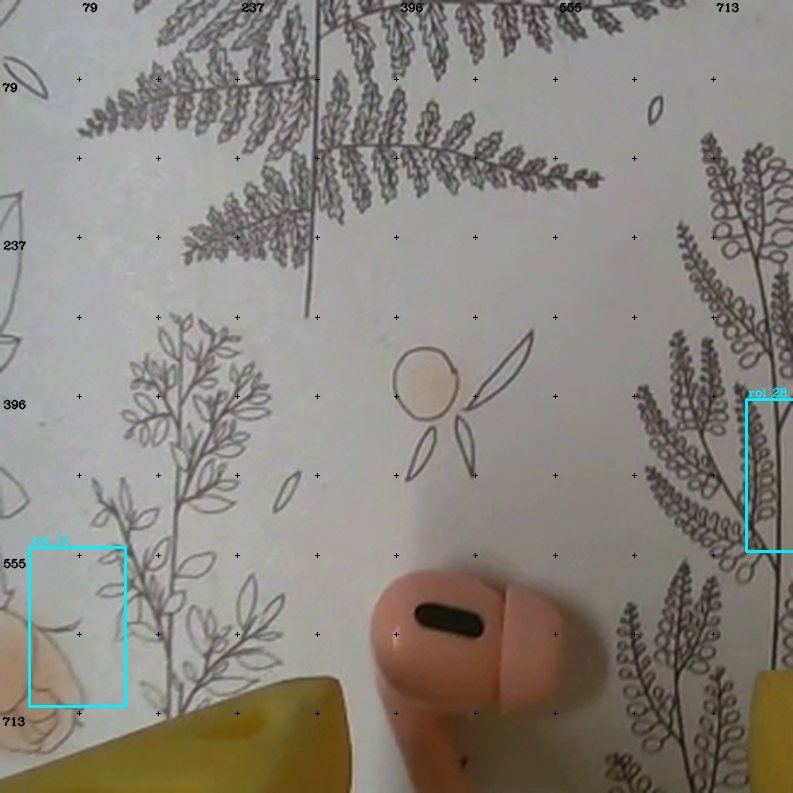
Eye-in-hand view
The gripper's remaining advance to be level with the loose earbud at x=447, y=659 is 1 centimetre.
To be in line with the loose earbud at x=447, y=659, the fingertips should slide 1 centimetre to the left.
